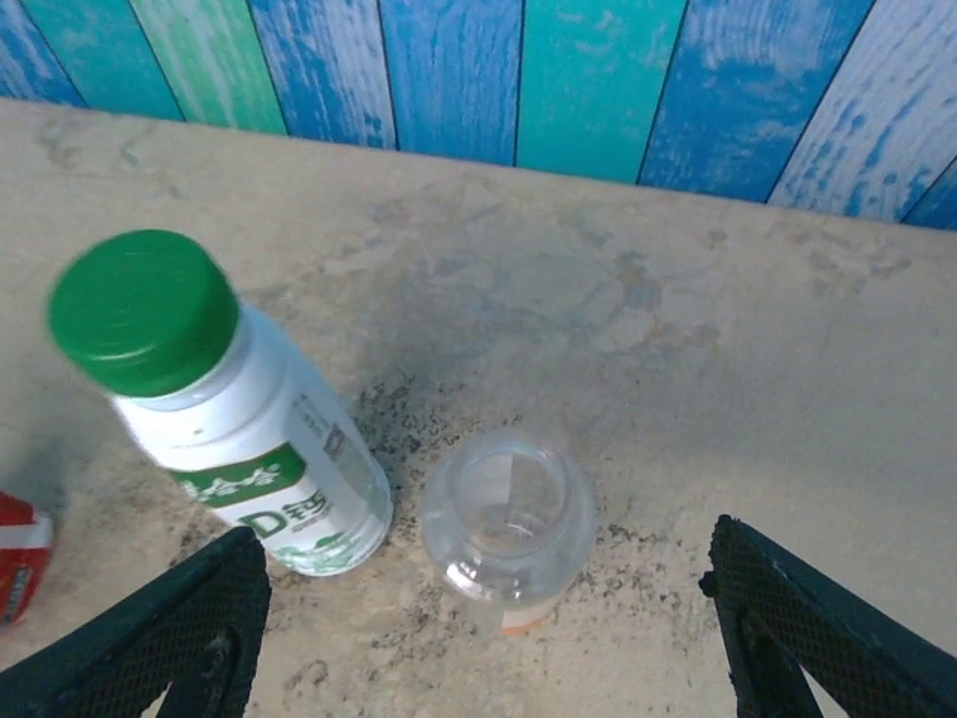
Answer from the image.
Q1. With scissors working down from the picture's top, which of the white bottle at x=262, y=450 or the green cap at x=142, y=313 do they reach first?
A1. The green cap

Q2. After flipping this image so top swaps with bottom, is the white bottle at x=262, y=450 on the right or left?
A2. Left

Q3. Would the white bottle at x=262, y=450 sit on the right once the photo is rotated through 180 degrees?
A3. Yes

